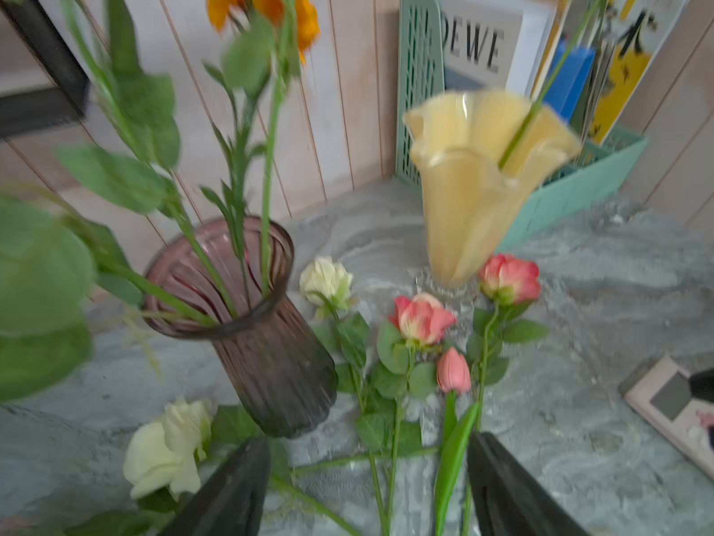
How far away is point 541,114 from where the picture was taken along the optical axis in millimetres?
260

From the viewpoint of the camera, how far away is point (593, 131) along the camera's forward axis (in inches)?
19.82

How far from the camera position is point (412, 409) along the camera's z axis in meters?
0.333

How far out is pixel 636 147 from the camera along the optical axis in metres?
0.459

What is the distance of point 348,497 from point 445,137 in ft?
1.141

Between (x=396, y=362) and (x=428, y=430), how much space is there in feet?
0.244

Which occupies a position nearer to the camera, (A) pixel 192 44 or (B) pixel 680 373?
(B) pixel 680 373

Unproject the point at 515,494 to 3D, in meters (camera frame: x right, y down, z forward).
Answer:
(0.036, 0.048, 0.065)

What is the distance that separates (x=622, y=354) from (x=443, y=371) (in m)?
0.227

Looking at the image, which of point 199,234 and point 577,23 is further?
point 577,23

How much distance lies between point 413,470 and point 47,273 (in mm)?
317

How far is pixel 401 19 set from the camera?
0.428 metres

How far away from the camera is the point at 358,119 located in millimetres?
546

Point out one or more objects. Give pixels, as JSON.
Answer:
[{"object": "purple vase", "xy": [271, 370]}]

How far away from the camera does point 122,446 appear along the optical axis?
1.103 feet

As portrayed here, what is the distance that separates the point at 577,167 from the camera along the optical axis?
465 millimetres

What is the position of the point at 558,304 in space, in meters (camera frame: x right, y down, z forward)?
(0.276, 0.047, 0.397)

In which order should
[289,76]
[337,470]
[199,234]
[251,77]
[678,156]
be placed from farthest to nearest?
[678,156], [337,470], [199,234], [289,76], [251,77]
